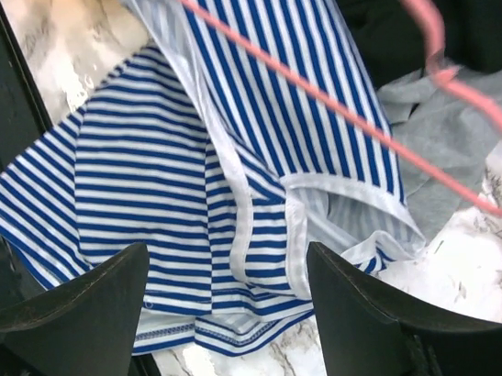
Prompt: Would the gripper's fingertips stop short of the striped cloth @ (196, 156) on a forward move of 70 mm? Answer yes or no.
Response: yes

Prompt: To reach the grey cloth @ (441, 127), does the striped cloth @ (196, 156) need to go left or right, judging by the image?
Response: right

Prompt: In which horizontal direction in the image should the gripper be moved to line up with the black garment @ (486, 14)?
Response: right

